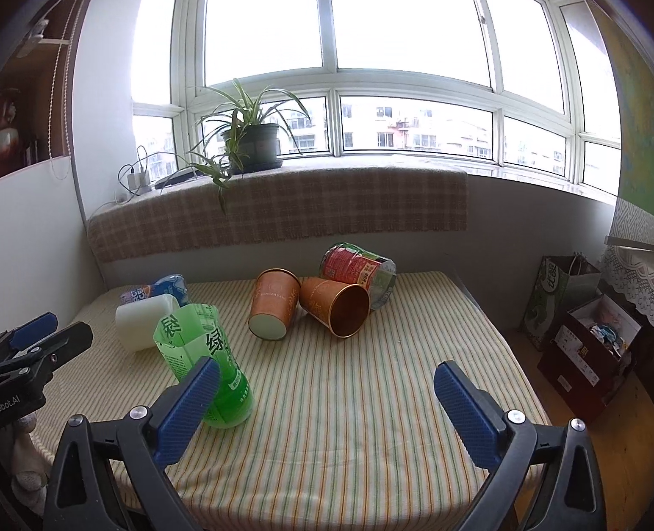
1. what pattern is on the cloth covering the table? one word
Striped
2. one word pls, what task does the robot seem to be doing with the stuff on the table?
Tidying
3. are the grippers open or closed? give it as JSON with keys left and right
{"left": "open", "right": "open"}
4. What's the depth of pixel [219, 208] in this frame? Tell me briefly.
Pixel [219, 208] is at a depth of 0.490 m.
